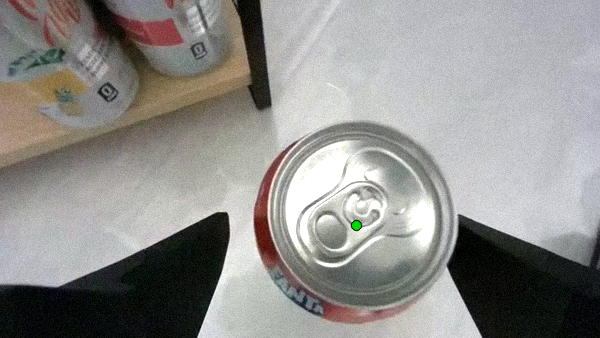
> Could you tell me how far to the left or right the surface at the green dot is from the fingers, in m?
right 0.004
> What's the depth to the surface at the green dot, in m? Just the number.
0.081
